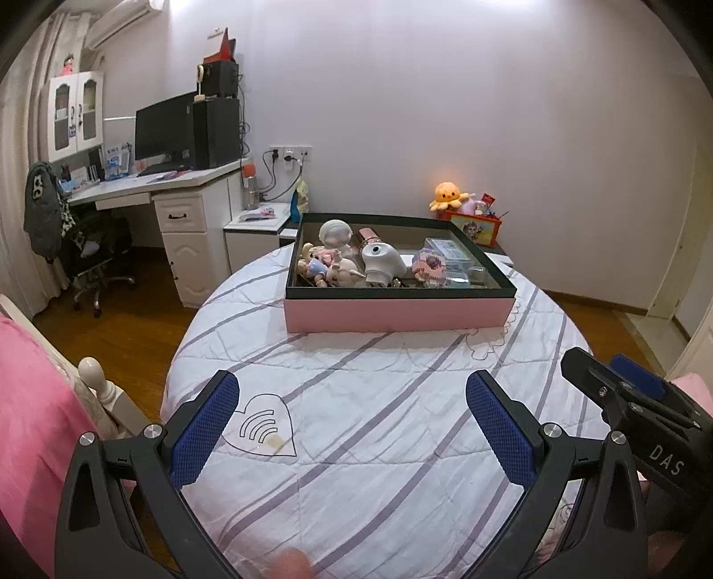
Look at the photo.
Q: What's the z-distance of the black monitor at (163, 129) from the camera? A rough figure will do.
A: 113 cm
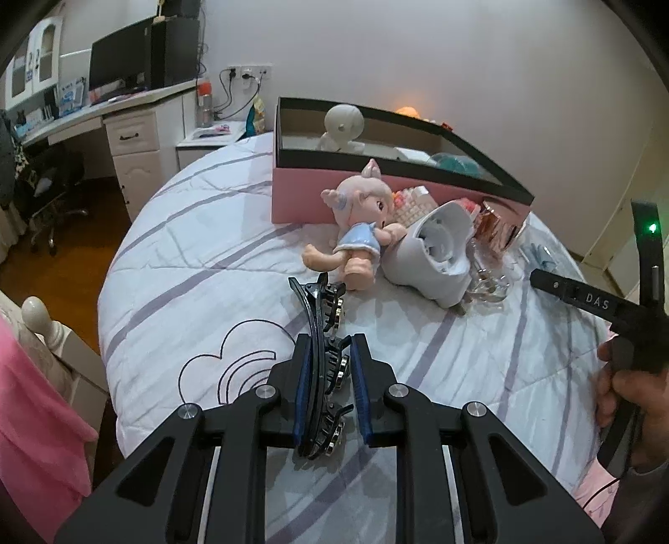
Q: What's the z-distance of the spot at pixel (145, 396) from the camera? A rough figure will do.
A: 9 cm
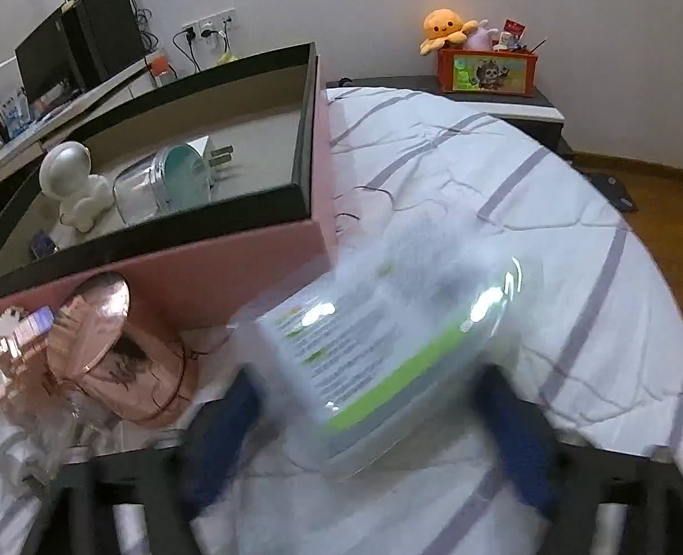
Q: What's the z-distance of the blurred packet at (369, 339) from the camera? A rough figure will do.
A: 9 cm
